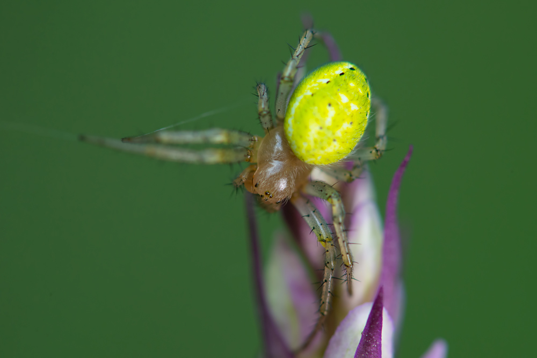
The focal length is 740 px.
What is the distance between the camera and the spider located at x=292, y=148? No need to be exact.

33 millimeters

